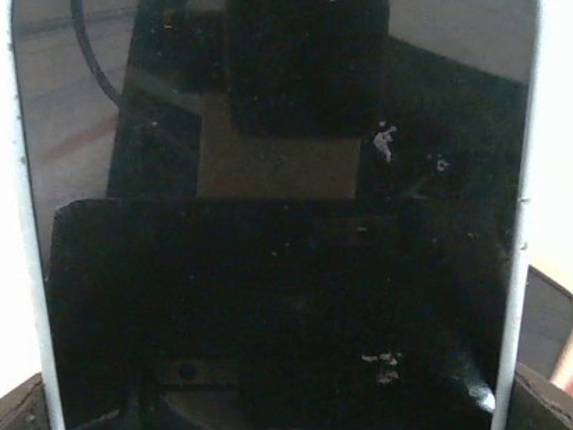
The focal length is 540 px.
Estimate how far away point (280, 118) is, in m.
0.08
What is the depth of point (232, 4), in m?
0.07
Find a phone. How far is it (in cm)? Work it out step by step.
Position in the image: (277, 120)
Edge pixels: (39, 234), (522, 234)
Size in pixels = 522 - 39 = 483 px
Actual size ≈ 7.1 cm
Distance from the camera = focal length × actual size / size in pixels = 540 × 7.1 / 483 = 7.9 cm
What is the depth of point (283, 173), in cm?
7.8
